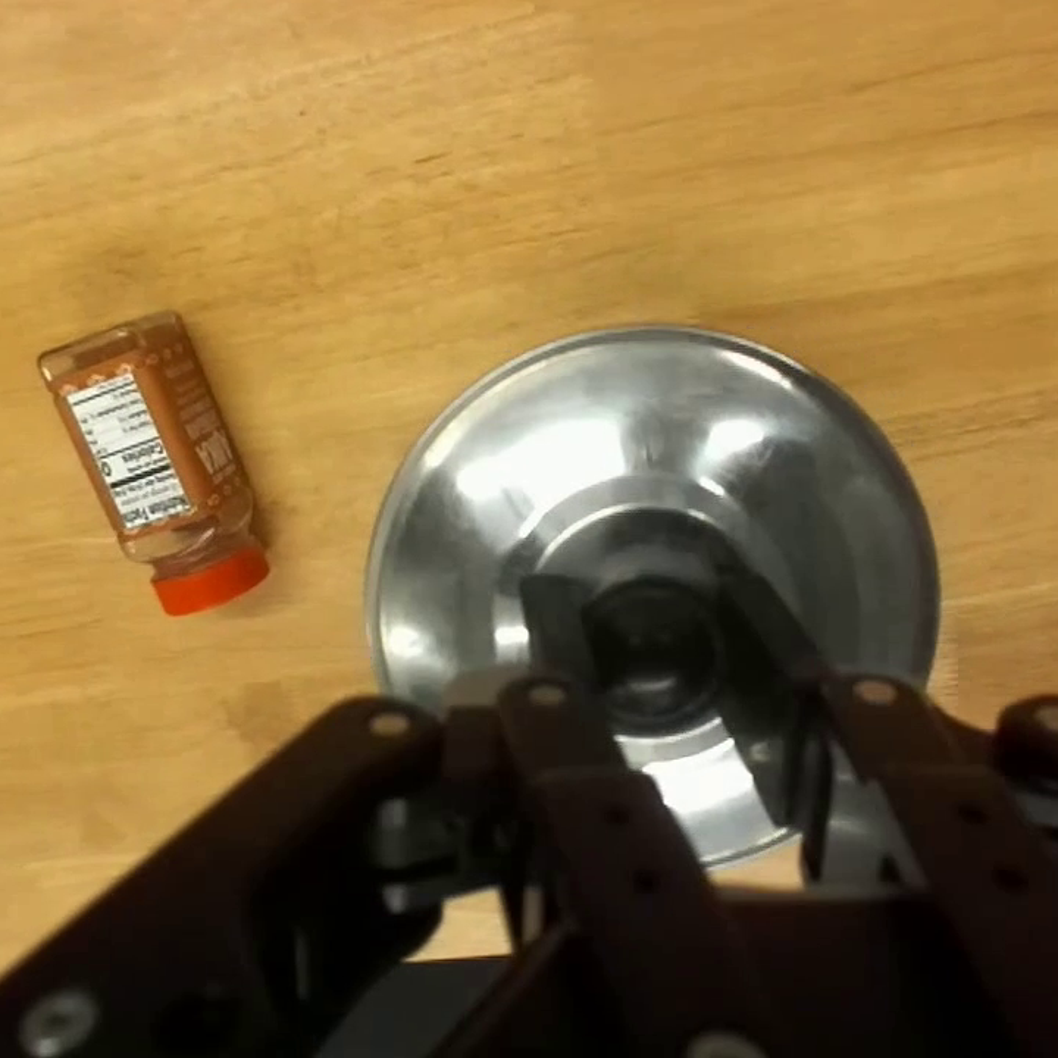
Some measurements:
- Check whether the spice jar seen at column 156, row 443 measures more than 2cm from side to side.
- yes
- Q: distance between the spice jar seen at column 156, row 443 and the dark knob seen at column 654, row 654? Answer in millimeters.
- 262mm
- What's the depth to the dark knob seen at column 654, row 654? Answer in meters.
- 0.166m
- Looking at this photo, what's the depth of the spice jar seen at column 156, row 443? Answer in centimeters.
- 38.2cm
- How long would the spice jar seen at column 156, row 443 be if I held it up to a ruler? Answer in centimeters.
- 10.6cm
